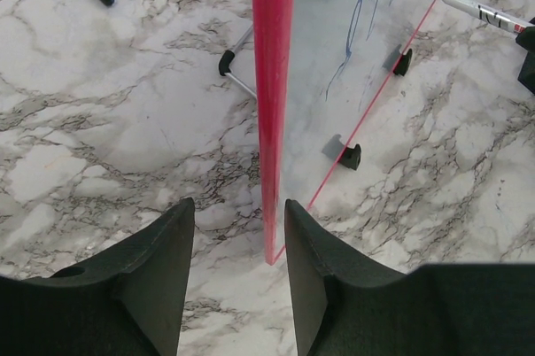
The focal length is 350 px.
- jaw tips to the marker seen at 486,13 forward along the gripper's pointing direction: 0.172 m
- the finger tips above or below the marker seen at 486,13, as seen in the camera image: Below
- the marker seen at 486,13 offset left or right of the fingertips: Right: 0.182 m
